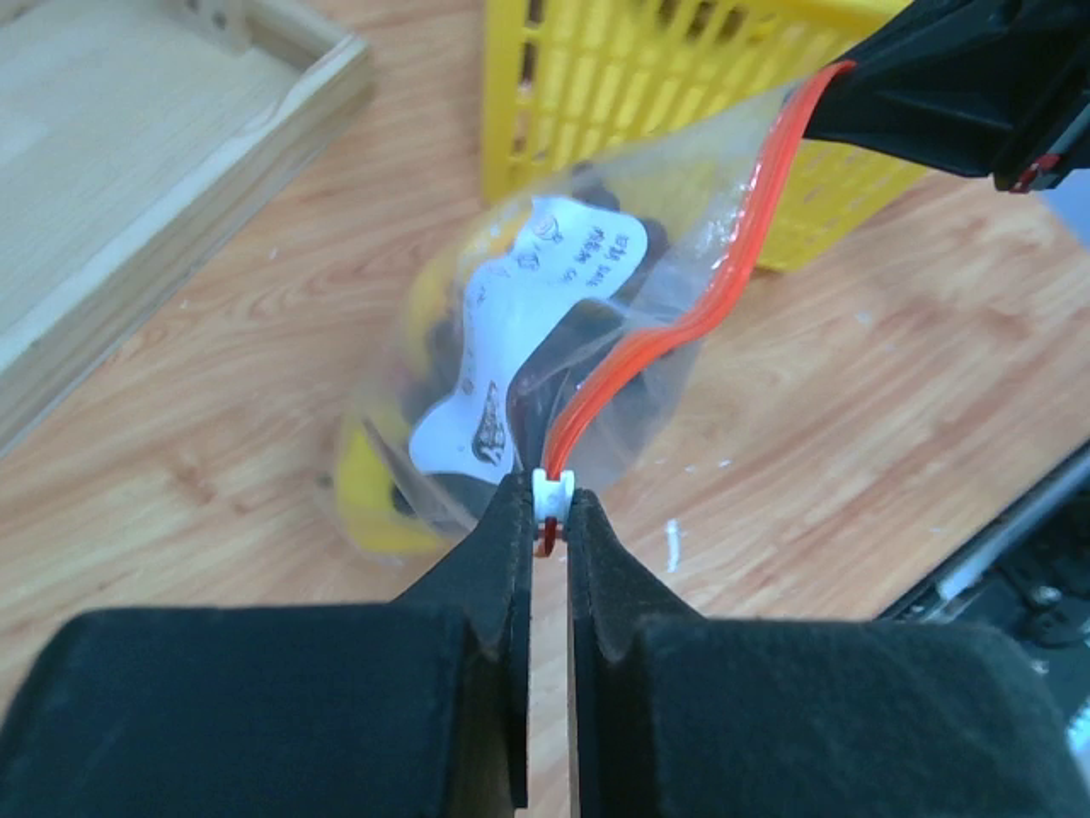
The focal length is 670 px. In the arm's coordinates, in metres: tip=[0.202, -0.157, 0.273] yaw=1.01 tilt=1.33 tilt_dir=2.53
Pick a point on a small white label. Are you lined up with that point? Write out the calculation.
Small white label: pixel (532, 282)
Going straight down, the gripper lands at: (457, 641)
Error right in the image ≈ 0.001 m
Error up in the image ≈ 0.098 m
Image right, in the arm's axes = (cos(yaw), sin(yaw)) = (cos(1.01), sin(1.01)) = (0.532, 0.847)
Image up, in the arm's axes = (-sin(yaw), cos(yaw)) = (-0.847, 0.532)
Move = error right × image right + error up × image up = 0.001 × (0.532, 0.847) + 0.098 × (-0.847, 0.532) = (-0.082, 0.053) m
New position = tip + move = (0.202, -0.157) + (-0.082, 0.053) = (0.120, -0.104) m
Length of the move = √((-0.082)² + 0.053²) = 0.098 m
Lined up (within 0.02 m)? 0.098 ≥ 0.02, so no
